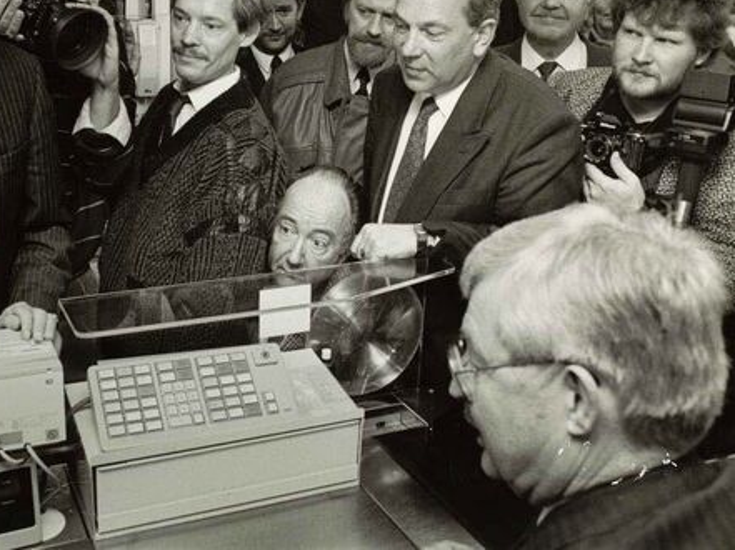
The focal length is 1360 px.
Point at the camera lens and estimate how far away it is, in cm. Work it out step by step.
Location: (77, 37)
Edge pixels: (59, 65), (94, 12)
Size in pixels = sqrt((94 - 59)^2 + (65 - 12)^2) = 64 px
True size ≈ 9.8 cm
Depth = focal length * true size / size in pixels = 1360 * 9.8 / 64 = 208.3 cm
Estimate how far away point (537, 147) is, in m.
2.025
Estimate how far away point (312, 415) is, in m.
1.603
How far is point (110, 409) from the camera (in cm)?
155.2
